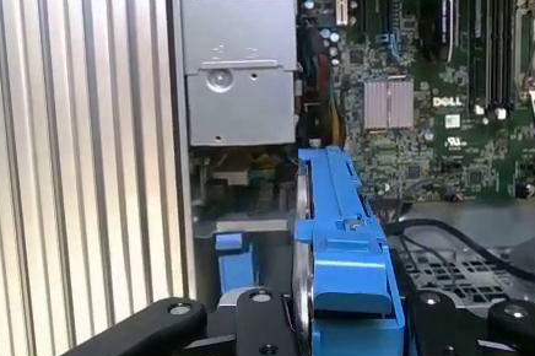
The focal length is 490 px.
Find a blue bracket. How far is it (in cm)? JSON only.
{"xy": [356, 303], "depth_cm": 10.9}
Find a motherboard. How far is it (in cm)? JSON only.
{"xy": [476, 5], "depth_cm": 41.9}
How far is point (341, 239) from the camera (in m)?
0.124
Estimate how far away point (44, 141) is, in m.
0.448
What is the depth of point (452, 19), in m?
0.357
